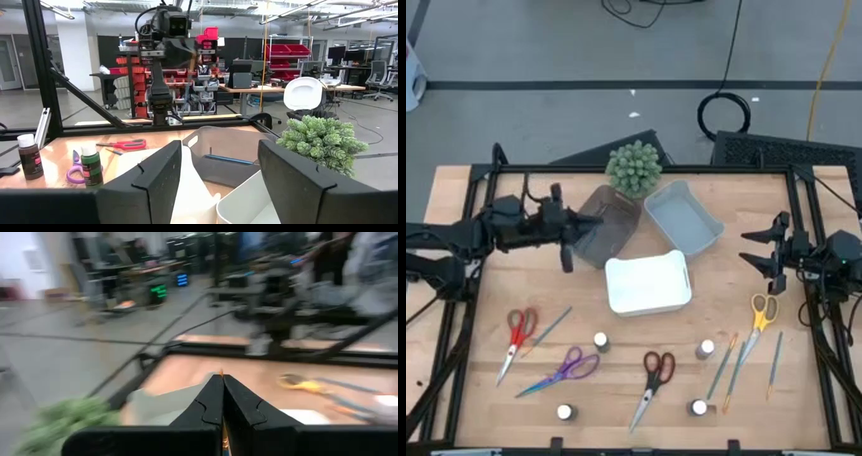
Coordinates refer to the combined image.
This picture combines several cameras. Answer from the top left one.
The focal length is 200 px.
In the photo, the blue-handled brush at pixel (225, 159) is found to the right of the gripper.
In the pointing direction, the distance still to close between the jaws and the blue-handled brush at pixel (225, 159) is 34.2 cm.
